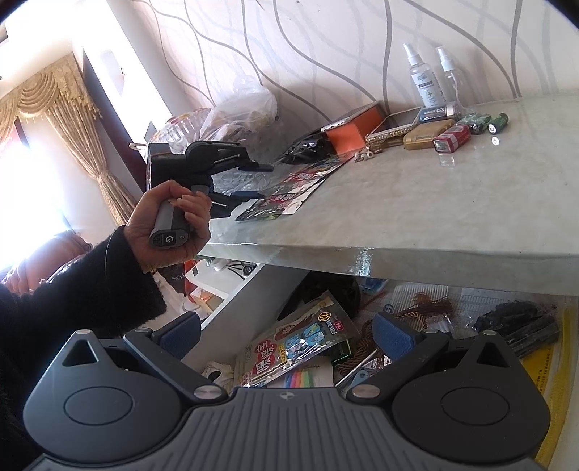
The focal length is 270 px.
[request] what depth is the point at (229, 277) at
Round it. Spell it out.
[reply] sixty-seven centimetres
[request] what depth is the point at (426, 431) at
Round it. Spell it out.
[reply] four centimetres
[request] what depth is the point at (105, 211) at
Round it. Spell it out.
[reply] two hundred ten centimetres
[request] what depth is the point at (147, 276) at
Round it. Spell it out.
[reply] twenty-seven centimetres
[request] what depth is the point at (334, 325) at
Round it. Spell it out.
[reply] twenty-nine centimetres
[request] what depth is the point at (224, 37) at
Round it. Spell it out.
[reply] fifty-five centimetres
[request] Does the point at (449, 174) lie beyond 9 centimetres of the camera? Reply YES or NO.
[reply] YES
